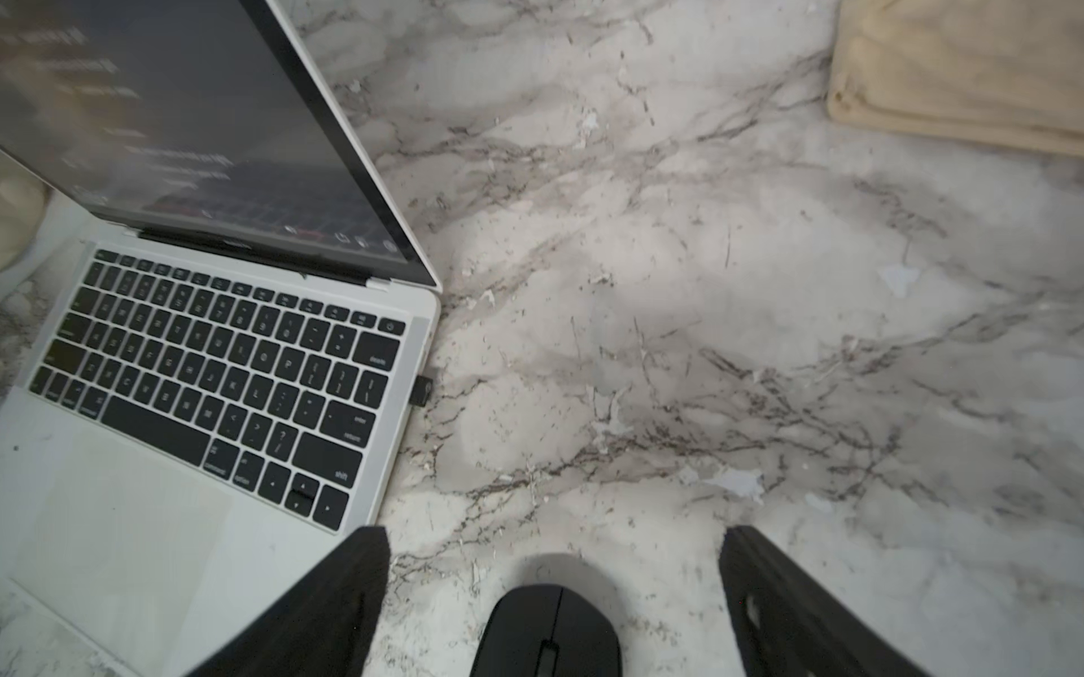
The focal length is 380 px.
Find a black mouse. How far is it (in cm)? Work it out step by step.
Location: (547, 636)
Opposite edges: (485, 630), (614, 630)
Size in pixels = 614 - 485 = 129 px
Physical size ≈ 5.0 cm
Distance from the camera = focal length × physical size / size in pixels = 380 × 5.0 / 129 = 14.7 cm
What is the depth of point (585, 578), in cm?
16.0
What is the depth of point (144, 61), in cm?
13.5
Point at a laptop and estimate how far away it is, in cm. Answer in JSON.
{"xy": [205, 410], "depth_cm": 21.7}
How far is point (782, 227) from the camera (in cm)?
17.7
